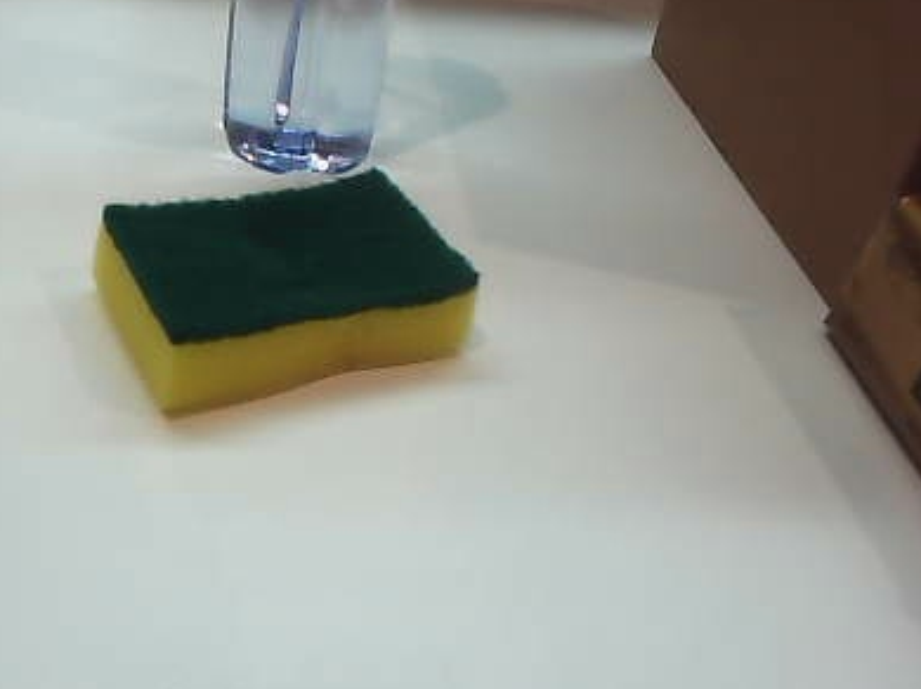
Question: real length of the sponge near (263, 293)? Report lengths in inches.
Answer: approx. 4.4 in

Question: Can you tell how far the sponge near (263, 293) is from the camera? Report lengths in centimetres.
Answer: approx. 31.8 cm

